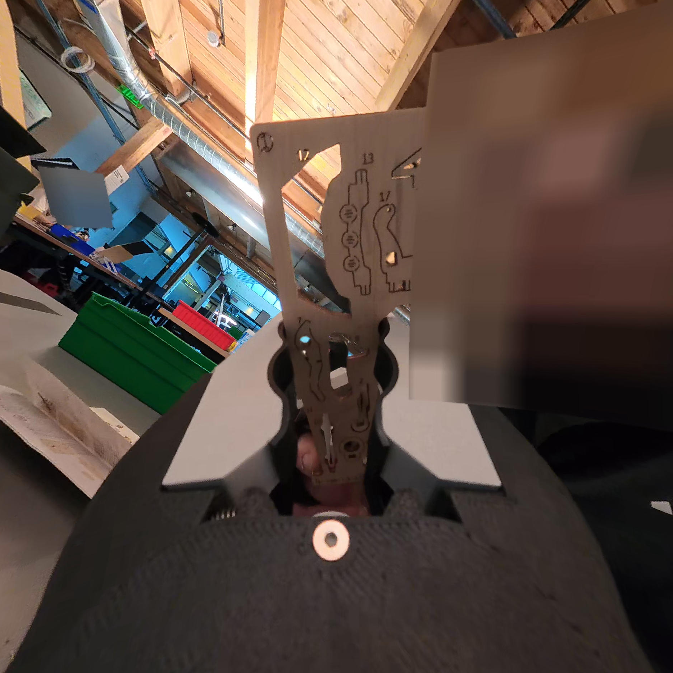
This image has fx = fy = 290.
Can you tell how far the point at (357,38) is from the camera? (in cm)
It's about 240.6 cm away.

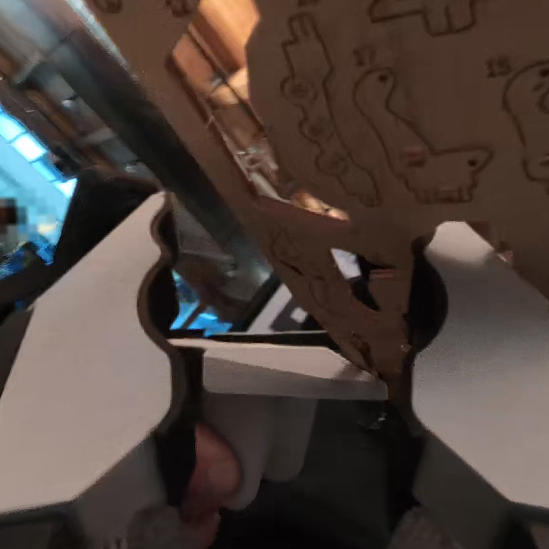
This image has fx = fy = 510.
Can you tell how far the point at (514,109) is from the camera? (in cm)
It's about 8.1 cm away.

